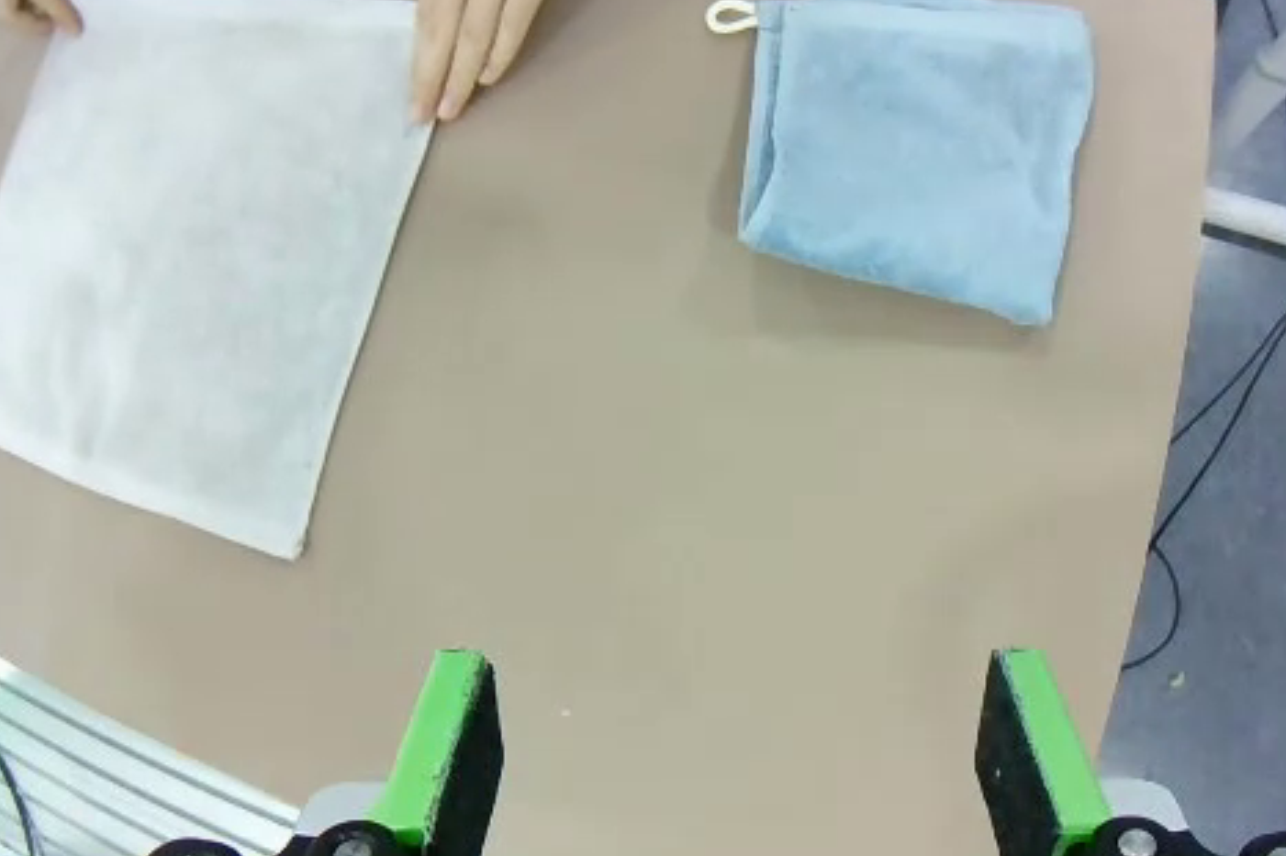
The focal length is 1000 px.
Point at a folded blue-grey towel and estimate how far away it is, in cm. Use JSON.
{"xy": [918, 136], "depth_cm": 49.8}
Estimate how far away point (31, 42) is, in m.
0.61
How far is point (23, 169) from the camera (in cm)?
59.2
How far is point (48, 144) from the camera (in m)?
0.59
